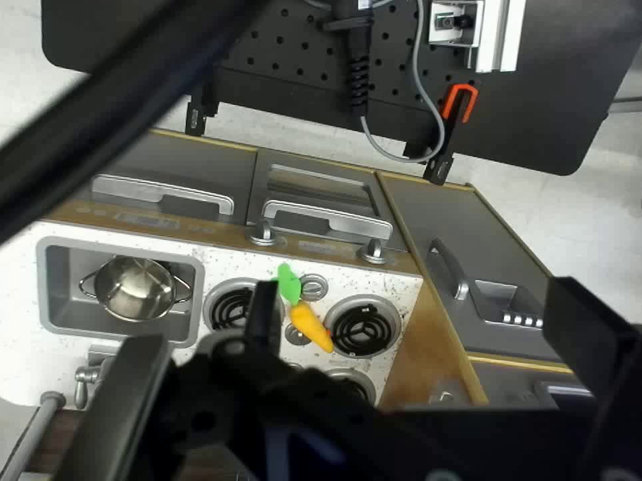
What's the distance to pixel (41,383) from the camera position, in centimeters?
approx. 88.0cm
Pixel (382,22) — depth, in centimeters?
approx. 47.3cm
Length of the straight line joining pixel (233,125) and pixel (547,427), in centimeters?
approx. 122.3cm
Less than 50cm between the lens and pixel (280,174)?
no
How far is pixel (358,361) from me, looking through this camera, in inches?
approx. 34.0in
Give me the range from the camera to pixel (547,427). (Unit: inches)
approx. 3.5in
